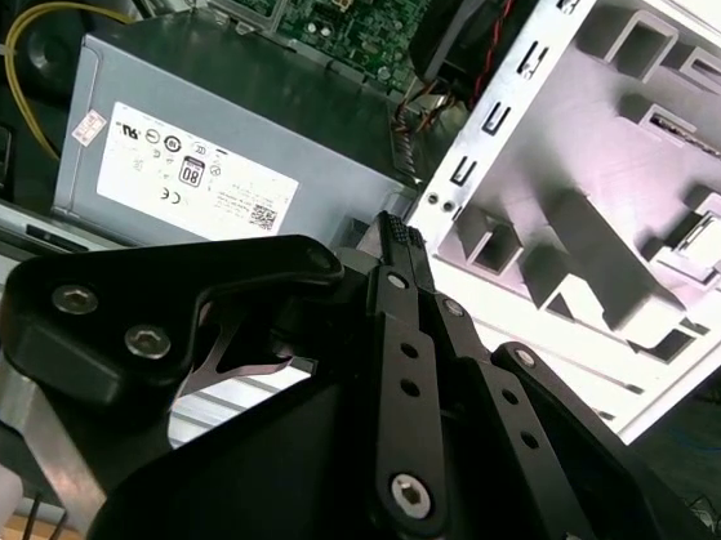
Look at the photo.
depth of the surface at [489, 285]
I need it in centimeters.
42 cm
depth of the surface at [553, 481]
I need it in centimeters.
8 cm
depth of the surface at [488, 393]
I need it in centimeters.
9 cm
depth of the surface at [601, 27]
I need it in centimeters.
31 cm
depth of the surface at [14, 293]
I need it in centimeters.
7 cm
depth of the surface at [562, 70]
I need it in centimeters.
33 cm
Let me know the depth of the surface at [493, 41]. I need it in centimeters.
18 cm
